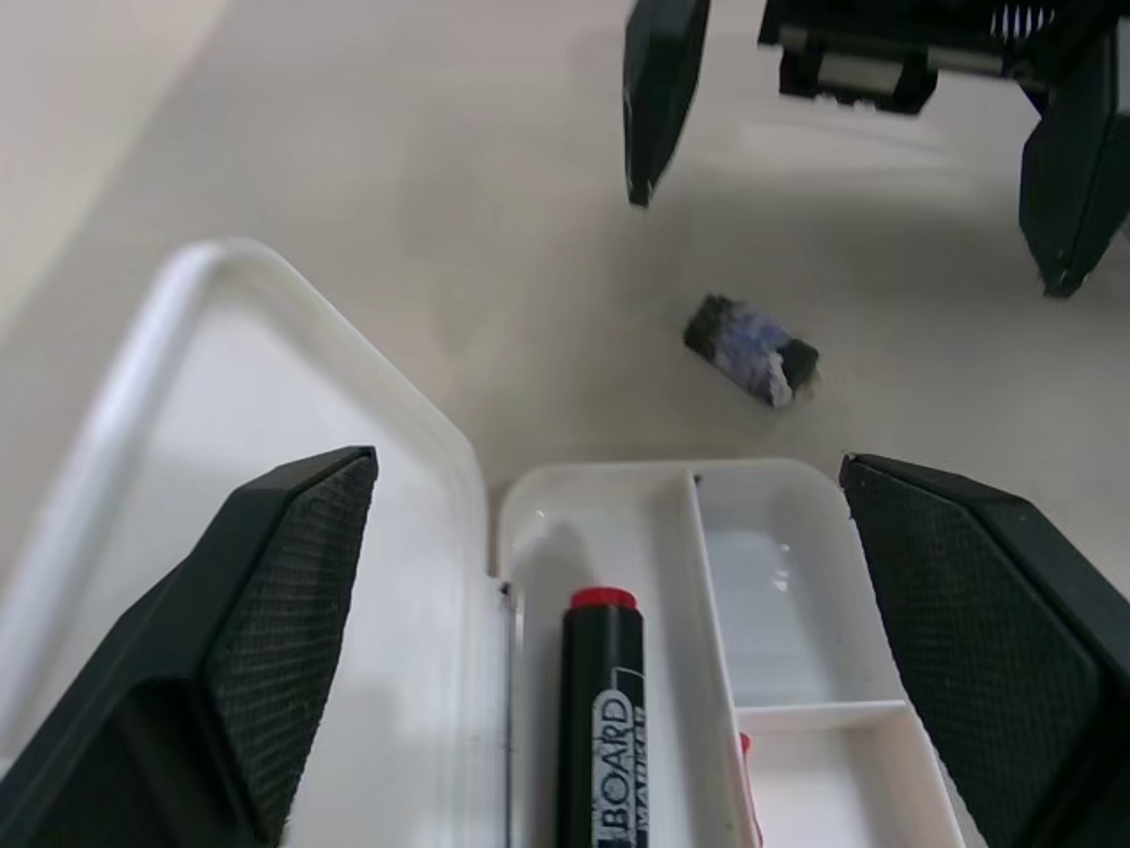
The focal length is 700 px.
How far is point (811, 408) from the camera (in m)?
0.21
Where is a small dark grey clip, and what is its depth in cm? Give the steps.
Location: (754, 347)
Opposite edges: (696, 312), (802, 386)
Apparent size = √((802 − 696)² + (386 − 312)²) = 129 px
Real size ≈ 4.0 cm
Distance from the camera = focal length × real size / apparent size = 700 × 4.0 / 129 = 21.7 cm
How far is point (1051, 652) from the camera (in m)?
0.06
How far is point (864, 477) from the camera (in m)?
0.10
